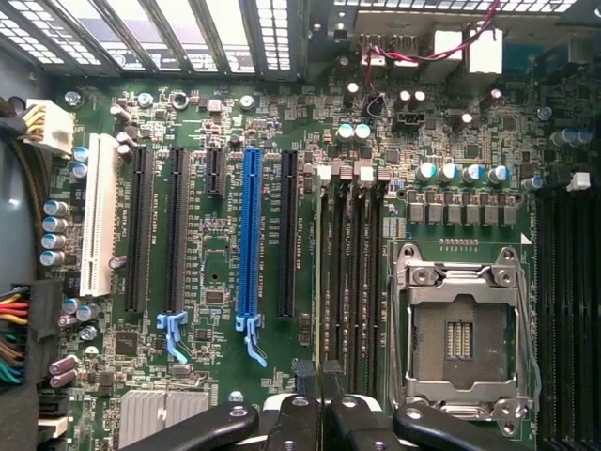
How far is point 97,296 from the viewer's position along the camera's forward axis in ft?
0.63

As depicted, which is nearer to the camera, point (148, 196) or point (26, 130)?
point (26, 130)

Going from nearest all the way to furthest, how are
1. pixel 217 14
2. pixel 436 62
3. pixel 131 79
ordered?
1. pixel 217 14
2. pixel 436 62
3. pixel 131 79

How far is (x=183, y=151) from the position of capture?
0.20 metres

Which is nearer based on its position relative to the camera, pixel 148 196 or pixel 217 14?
pixel 217 14

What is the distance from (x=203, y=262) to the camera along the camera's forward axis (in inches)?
8.12

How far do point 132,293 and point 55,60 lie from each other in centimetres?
13.1

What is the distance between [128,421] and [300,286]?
11.4 cm

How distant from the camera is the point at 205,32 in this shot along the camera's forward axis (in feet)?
0.55

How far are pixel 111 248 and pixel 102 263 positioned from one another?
0.01m

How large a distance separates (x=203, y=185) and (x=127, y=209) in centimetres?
4.5

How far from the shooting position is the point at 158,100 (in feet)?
0.70

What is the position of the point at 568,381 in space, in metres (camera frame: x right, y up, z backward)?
(0.147, -0.083, -0.200)

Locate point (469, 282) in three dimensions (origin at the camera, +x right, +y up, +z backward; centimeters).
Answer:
(9.2, -2.8, -19.9)

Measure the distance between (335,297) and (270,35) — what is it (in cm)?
13.5

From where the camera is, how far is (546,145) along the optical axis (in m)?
0.21

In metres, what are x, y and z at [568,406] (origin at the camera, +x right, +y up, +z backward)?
(0.146, -0.096, -0.199)

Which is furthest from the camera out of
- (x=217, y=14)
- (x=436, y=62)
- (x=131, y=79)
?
(x=131, y=79)

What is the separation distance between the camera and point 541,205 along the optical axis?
8.16 inches

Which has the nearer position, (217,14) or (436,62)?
(217,14)

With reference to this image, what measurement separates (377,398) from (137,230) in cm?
15.9

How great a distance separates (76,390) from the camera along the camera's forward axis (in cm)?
20.1

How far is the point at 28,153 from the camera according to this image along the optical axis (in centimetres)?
19.4
